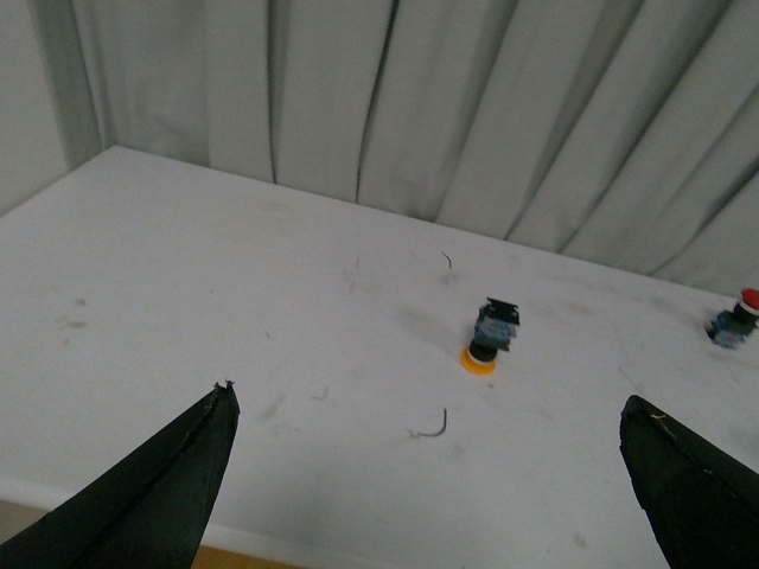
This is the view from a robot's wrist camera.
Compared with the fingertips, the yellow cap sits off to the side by 9 cm to the right.
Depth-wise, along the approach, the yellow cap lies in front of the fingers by 30 cm.
